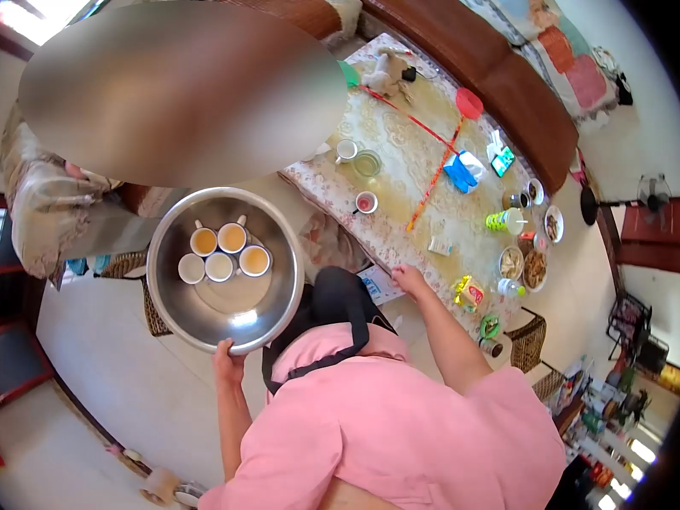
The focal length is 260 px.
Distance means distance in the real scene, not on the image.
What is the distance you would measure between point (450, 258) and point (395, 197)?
31.2cm

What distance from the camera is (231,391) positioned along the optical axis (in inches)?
17.68

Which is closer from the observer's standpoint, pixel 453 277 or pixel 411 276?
pixel 411 276

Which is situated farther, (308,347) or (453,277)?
(453,277)

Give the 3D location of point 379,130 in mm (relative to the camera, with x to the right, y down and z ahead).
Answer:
(156, -455, 878)

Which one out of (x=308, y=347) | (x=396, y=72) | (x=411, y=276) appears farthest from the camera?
(x=396, y=72)

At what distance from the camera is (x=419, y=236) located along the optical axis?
36.32 inches

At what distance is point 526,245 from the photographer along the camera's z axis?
966 millimetres

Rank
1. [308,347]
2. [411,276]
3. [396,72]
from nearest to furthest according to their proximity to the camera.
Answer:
1. [308,347]
2. [411,276]
3. [396,72]

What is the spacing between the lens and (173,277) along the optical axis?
51.8 centimetres

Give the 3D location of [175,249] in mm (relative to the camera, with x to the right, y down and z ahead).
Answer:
(-375, -12, 515)

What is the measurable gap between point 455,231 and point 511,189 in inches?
14.56

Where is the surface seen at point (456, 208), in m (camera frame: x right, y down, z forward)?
(0.460, -0.178, 0.939)

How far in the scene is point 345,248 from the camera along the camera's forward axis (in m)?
1.394

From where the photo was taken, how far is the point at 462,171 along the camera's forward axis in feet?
2.815

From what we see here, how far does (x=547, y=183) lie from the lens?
1176 millimetres

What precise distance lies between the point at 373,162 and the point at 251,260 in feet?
1.647

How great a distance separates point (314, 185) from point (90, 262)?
1461 mm

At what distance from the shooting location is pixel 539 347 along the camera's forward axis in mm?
1362

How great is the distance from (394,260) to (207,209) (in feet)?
2.062

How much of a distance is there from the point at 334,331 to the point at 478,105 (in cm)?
112.1

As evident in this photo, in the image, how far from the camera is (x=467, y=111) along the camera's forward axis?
91.9 centimetres
